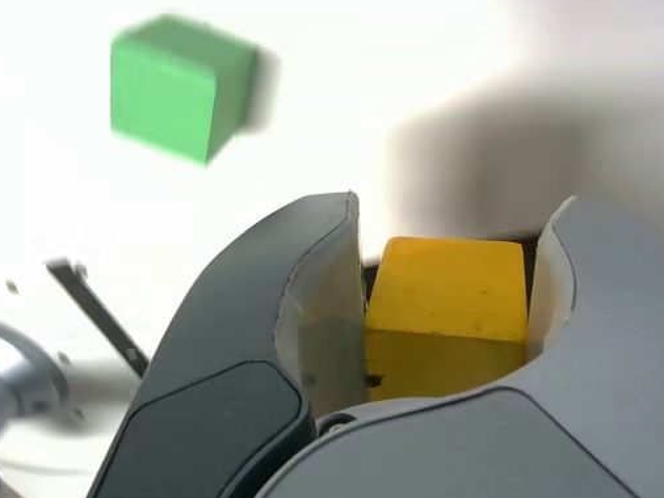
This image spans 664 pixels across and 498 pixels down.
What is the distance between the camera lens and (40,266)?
0.326 m

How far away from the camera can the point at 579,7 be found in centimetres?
17.3

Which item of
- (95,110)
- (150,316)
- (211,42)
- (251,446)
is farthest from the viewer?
(150,316)

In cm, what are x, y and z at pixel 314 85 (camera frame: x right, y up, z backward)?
(-0.7, 6.8, -21.4)

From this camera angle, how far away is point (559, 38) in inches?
7.13

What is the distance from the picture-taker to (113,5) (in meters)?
0.215

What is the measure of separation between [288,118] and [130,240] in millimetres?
127

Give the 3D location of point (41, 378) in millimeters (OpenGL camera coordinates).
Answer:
(-213, -95, -384)

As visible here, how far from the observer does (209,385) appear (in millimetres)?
74

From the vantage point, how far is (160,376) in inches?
3.00

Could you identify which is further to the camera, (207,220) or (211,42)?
(207,220)

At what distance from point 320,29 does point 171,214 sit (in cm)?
12.9

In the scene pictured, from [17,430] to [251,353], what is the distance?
502mm

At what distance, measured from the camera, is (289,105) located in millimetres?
222

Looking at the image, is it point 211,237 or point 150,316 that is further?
point 150,316

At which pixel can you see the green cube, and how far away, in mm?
(181, 85), 184 mm

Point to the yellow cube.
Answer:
(446,316)

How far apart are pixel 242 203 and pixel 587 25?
0.556ft

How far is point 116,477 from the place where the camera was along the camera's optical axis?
0.211 feet
